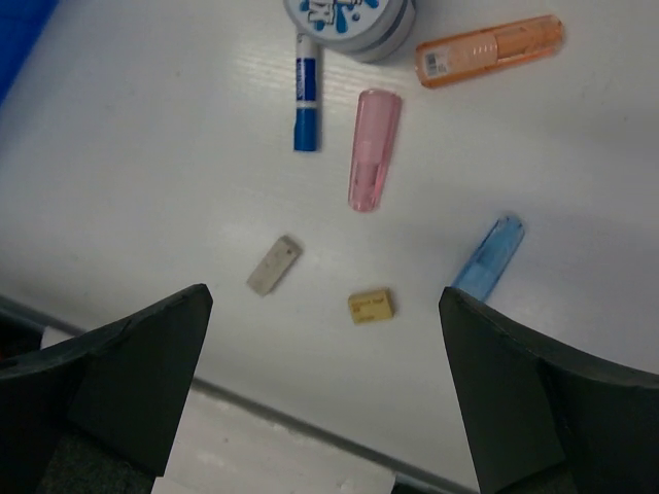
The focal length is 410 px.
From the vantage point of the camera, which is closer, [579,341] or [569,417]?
[569,417]

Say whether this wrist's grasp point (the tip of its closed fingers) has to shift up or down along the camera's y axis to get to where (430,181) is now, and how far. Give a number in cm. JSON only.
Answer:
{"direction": "up", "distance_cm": 6.3}

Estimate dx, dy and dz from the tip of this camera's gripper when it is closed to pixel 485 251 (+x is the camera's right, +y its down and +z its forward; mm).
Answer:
(107, -14, 129)

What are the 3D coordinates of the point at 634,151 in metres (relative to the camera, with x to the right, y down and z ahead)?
(0.182, -0.057, 0.245)

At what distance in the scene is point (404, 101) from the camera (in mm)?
274

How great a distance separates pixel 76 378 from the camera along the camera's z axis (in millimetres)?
76

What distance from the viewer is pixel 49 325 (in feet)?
1.46

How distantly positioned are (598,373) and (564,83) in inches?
9.11

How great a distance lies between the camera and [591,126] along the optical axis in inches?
9.75

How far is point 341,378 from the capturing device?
0.35 metres

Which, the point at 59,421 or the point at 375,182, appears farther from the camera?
the point at 375,182

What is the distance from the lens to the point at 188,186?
342 millimetres

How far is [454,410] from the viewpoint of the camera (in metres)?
0.33

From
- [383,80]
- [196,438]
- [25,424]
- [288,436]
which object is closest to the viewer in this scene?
[25,424]

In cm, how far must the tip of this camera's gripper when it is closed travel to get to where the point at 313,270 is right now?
18.3

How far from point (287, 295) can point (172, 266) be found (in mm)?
116

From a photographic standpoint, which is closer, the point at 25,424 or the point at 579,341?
the point at 25,424

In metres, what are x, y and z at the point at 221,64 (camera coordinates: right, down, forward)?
(-0.088, -0.136, 0.304)

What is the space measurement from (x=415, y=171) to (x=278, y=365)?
214 mm

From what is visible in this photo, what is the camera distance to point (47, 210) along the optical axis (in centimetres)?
39.7

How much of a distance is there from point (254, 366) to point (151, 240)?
15.1 cm

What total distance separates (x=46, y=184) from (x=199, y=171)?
17.5 centimetres

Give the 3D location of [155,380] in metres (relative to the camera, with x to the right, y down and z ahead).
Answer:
(-0.049, 0.037, 0.108)

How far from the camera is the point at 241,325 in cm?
36.9

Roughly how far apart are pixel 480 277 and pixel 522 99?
0.392ft

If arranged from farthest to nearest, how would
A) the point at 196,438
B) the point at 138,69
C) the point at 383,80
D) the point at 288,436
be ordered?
the point at 196,438 > the point at 288,436 > the point at 138,69 > the point at 383,80

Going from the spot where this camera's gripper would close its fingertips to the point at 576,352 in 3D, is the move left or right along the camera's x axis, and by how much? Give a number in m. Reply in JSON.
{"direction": "right", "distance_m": 0.057}
